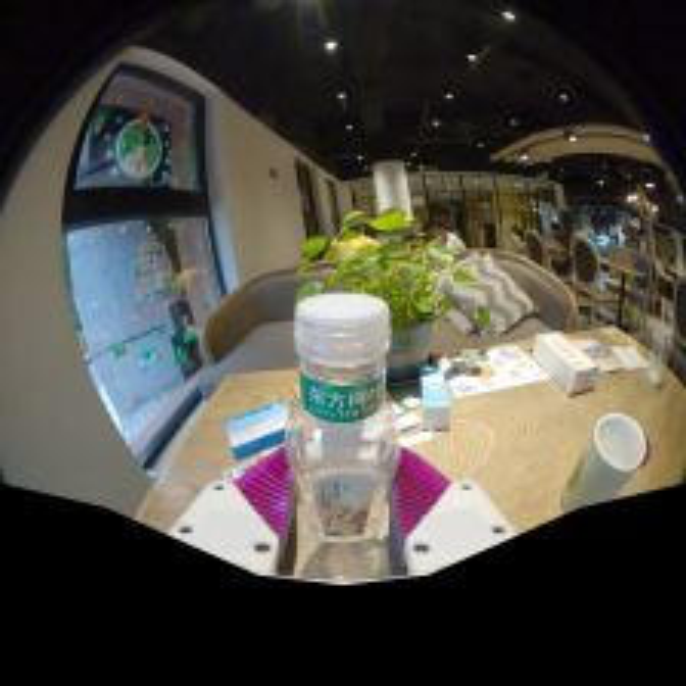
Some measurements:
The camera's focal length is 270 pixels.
Prompt: Of the spot at pixel (552, 307) and the spot at pixel (301, 203), which is a longer way from the camera?
Response: the spot at pixel (301, 203)

Prompt: Is the spot at pixel (145, 200) less than 500 mm away from where the picture was taken? Answer yes or no.
Response: no

Prompt: Distance from the spot at pixel (145, 200) to the spot at pixel (252, 491) (mm)?
Response: ~1387 mm

Prompt: Which one is more distant from the lens: the spot at pixel (191, 491) or the spot at pixel (163, 445)?
Response: the spot at pixel (163, 445)

Prompt: Please compute the straight-line distance between the spot at pixel (301, 203) and the spot at pixel (292, 356). Give it in mm.
Response: ~3037 mm

Prompt: Is the spot at pixel (252, 491) or the spot at pixel (292, 356) the nearer one?
Response: the spot at pixel (252, 491)

